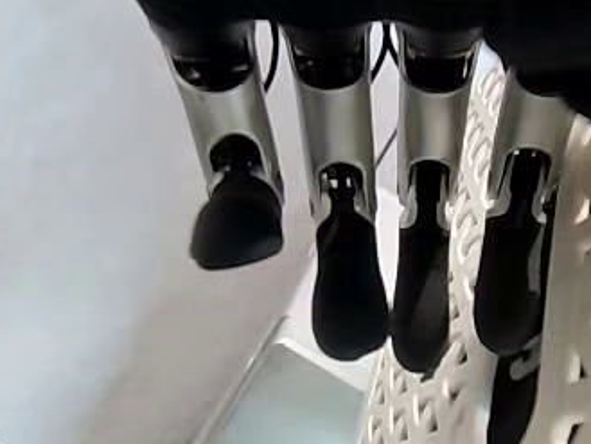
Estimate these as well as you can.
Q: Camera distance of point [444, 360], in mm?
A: 154mm.
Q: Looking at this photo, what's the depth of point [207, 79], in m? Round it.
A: 0.11m.
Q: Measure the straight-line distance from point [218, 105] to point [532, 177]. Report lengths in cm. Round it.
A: 7cm.
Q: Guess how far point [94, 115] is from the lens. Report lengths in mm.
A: 853mm.
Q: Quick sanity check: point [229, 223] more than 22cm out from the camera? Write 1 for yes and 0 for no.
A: 0
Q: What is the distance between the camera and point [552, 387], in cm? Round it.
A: 10cm.
